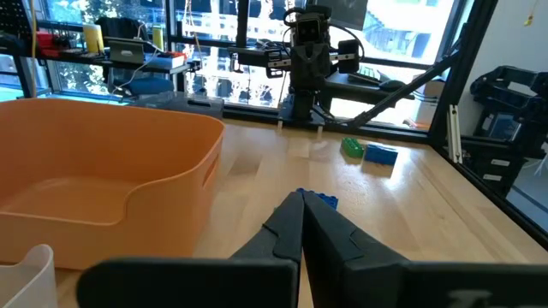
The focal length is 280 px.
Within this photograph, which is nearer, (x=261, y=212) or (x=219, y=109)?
(x=261, y=212)

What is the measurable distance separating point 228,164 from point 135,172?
163mm

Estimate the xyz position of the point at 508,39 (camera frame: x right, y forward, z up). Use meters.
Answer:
(2.225, 2.631, 1.124)

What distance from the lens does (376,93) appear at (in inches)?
41.24

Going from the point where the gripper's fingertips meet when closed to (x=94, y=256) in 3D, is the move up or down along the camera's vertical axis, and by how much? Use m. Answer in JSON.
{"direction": "down", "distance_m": 0.075}

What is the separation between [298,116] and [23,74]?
263.6 cm

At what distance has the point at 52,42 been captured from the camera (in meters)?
1.955

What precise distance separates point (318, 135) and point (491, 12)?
46.1 cm

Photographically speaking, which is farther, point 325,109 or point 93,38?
point 93,38

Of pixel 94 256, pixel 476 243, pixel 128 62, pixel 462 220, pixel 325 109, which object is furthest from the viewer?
pixel 128 62

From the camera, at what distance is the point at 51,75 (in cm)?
337.1

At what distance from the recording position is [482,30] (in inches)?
24.16

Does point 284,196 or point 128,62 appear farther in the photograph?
point 128,62

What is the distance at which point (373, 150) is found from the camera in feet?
1.937

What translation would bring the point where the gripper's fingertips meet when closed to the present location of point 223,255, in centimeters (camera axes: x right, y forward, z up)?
(-7.1, 20.9, -9.5)

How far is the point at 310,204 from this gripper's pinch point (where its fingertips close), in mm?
18

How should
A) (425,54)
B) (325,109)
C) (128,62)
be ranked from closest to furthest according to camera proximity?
(325,109) → (128,62) → (425,54)

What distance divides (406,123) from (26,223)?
84.8 cm

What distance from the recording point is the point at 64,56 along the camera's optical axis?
6.221 feet

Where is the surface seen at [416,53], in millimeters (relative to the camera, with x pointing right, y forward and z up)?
(1720, 3376, 1270)

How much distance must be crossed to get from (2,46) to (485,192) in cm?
272.9

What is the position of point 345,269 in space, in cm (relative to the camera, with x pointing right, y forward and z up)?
(1.4, 5.7, -2.3)

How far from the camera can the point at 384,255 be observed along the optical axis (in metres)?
0.060

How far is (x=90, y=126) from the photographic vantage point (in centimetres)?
37.5

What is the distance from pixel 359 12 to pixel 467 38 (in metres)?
0.737

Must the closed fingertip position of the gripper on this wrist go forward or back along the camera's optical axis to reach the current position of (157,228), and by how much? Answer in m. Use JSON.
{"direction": "forward", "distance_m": 0.136}

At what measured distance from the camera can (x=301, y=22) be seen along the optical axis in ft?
1.786
